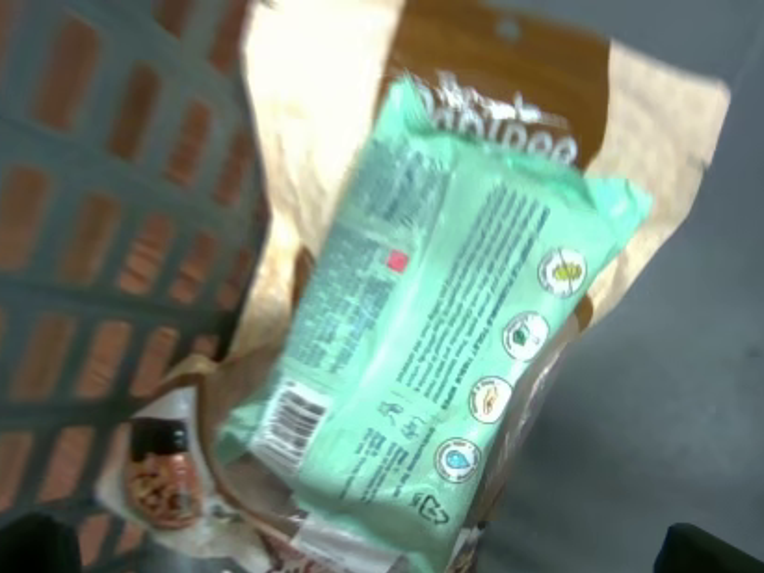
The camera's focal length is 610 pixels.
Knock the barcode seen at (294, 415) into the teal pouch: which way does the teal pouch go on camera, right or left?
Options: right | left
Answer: right
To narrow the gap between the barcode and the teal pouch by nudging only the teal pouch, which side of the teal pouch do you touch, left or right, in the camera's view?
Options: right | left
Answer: right
